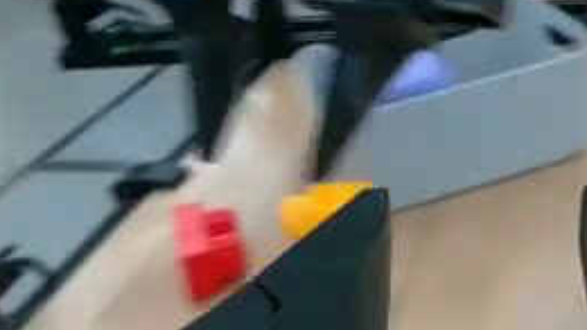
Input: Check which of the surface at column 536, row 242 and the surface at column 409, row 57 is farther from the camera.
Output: surface at column 536, row 242
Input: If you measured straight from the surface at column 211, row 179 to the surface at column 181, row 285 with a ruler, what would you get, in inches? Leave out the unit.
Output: 5.1
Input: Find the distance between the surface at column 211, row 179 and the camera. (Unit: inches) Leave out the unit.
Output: 23.3
